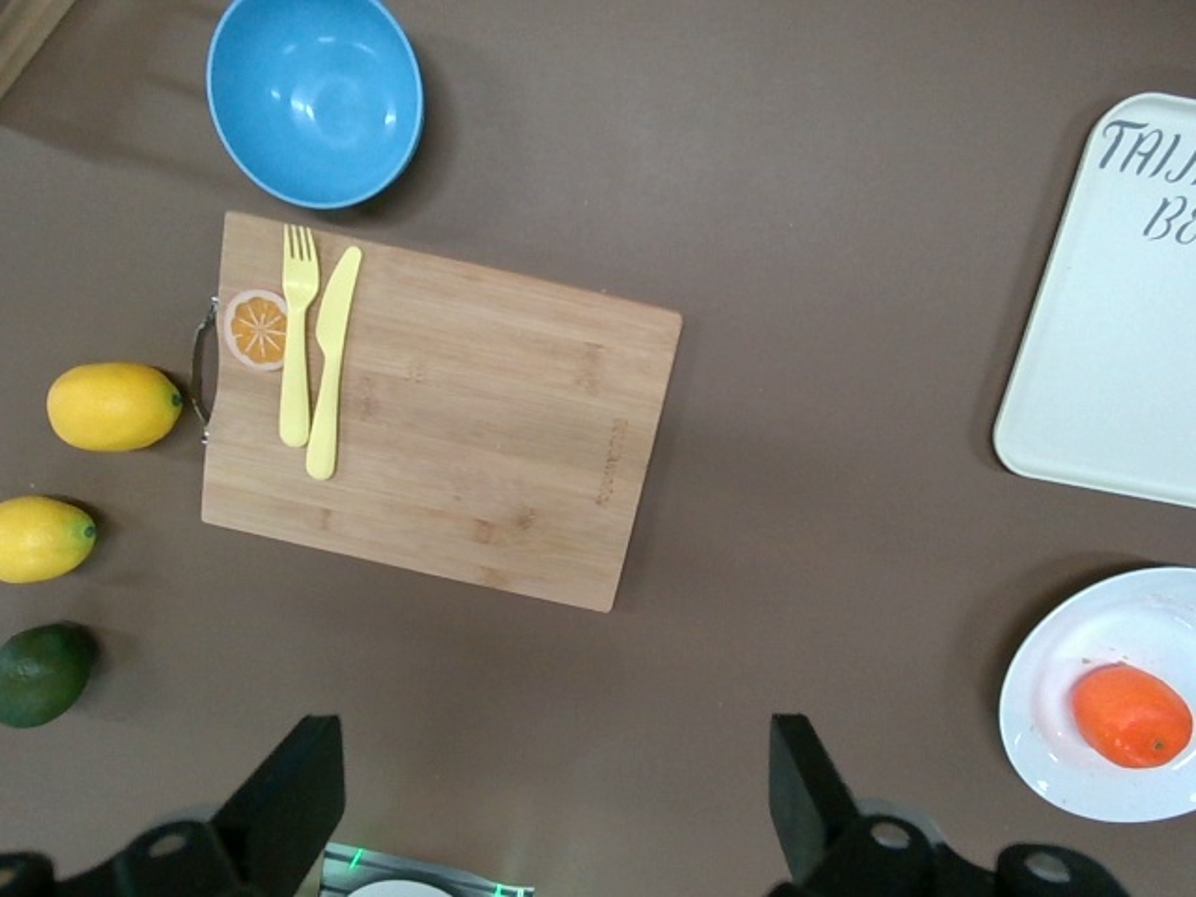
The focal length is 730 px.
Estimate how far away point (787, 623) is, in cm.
58.5
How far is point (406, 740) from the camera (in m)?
0.624
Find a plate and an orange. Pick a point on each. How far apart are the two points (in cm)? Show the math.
Plate: at (1056, 750), depth ≈ 59.1 cm
Orange: at (1133, 714), depth ≈ 53.3 cm
Offset in the image plane ≈ 5.4 cm
Depth offset = 59.1 - 53.3 = 5.8 cm
Total distance = sqrt(offset in the image plane^2 + depth offset^2) = sqrt(5.4^2 + 5.8^2) = 7.9 cm
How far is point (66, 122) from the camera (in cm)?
51.0
